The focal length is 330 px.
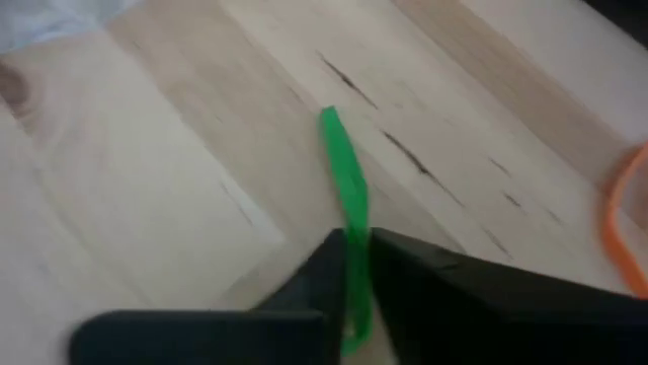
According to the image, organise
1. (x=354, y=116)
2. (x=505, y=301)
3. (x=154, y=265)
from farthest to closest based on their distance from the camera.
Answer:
(x=354, y=116) → (x=154, y=265) → (x=505, y=301)

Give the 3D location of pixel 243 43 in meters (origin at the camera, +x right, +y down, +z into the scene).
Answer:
(-0.030, -0.052, 0.120)

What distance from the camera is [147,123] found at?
0.107m

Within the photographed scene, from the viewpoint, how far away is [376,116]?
0.384 feet

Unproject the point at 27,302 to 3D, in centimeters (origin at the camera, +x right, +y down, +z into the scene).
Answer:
(-8.1, 3.3, 8.9)

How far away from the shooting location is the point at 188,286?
0.310ft

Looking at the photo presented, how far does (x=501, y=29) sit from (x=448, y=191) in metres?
0.078

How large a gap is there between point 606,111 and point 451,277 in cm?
12.1

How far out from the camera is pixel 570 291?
0.161 feet

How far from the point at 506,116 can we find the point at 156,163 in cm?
12.6

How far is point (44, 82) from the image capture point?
10.7 cm

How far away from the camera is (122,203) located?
0.099 m

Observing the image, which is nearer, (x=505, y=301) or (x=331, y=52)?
(x=505, y=301)

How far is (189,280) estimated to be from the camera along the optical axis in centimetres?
9.5

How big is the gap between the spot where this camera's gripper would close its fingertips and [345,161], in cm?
2.6

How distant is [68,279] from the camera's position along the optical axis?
91mm

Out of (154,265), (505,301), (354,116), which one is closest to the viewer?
(505,301)

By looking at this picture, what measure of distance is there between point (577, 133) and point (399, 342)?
0.368 feet

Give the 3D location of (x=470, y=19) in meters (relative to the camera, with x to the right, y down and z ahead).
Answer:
(0.060, -0.068, 0.136)

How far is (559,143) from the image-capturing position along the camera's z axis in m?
0.123

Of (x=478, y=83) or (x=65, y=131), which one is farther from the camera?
(x=478, y=83)

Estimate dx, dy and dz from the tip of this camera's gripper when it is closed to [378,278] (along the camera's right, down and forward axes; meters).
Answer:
(0.003, 0.006, -0.024)

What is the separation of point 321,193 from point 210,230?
3.6 centimetres

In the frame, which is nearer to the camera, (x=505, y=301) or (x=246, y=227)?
(x=505, y=301)

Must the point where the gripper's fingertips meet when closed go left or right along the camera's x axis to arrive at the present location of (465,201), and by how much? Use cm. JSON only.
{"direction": "right", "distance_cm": 3.7}

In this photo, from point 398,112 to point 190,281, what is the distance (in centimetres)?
8.8

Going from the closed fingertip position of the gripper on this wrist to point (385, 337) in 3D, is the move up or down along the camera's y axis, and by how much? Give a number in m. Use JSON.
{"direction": "down", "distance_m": 0.025}
